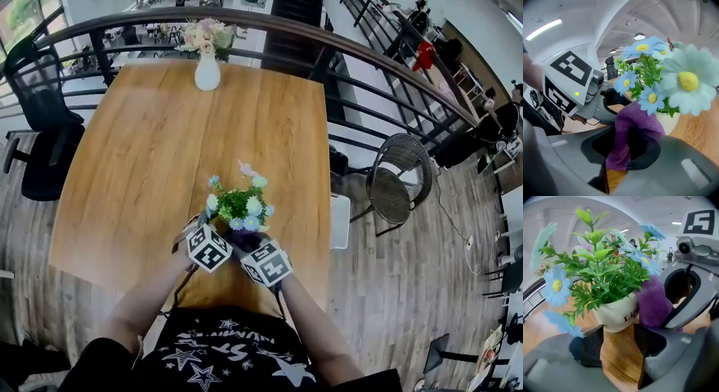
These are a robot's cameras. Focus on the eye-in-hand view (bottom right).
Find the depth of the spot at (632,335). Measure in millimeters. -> Close to 107 mm.
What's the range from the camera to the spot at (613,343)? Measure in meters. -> The camera is 0.095 m from the spot at (613,343).
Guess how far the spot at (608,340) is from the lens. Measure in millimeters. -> I'd say 100 mm.
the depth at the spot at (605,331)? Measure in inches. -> I'd say 4.6 in.
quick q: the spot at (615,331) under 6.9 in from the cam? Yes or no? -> yes
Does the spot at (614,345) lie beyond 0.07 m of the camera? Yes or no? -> yes
